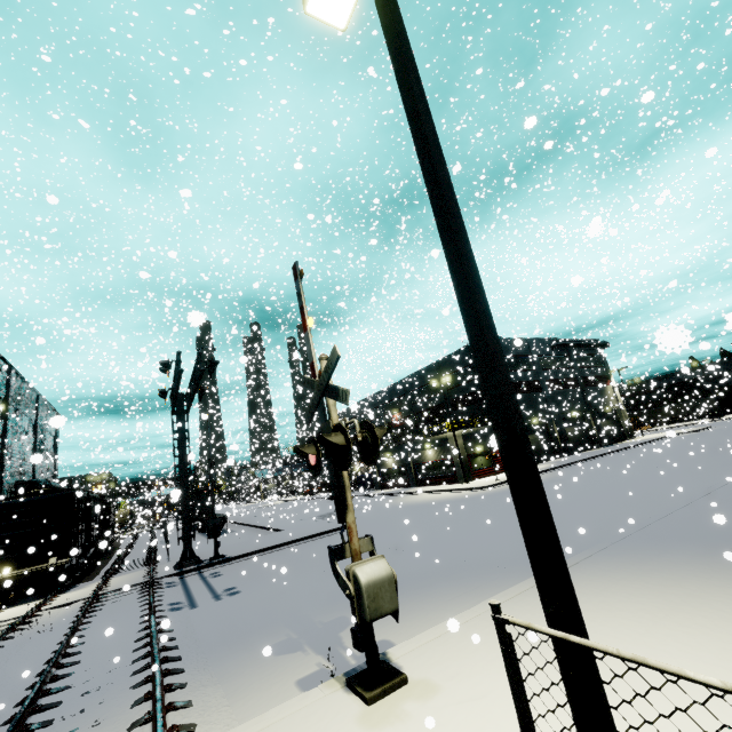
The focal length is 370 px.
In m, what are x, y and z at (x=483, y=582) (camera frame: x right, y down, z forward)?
(3.02, 5.58, 9.43)

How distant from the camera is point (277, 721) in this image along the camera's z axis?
504cm

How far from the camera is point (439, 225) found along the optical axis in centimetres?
340

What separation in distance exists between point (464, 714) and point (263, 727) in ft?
8.89

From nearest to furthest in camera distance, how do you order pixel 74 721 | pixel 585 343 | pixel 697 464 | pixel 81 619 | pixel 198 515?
pixel 74 721 < pixel 81 619 < pixel 697 464 < pixel 198 515 < pixel 585 343

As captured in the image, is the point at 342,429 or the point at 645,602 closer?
the point at 342,429

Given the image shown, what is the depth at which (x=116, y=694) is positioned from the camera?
22.5ft

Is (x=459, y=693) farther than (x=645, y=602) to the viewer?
No

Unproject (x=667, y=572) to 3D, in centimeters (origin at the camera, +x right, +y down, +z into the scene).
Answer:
(603, 413, 733)

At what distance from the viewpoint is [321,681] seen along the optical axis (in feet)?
19.3

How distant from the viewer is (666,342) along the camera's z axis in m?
1.40

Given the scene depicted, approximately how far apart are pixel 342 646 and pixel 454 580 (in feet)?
12.7

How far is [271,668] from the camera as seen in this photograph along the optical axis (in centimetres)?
712

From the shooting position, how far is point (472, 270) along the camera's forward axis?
3.20m

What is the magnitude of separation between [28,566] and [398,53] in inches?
1023

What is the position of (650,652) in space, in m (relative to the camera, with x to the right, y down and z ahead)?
(3.87, 3.90, 4.98)

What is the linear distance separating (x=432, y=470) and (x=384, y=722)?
35557mm

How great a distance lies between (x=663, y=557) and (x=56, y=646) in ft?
52.3

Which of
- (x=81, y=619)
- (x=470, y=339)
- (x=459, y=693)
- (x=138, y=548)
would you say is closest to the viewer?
(x=470, y=339)

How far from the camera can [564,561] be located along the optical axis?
2611 mm

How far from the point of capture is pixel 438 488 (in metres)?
33.7

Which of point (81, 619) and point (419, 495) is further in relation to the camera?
point (419, 495)

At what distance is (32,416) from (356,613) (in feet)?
129
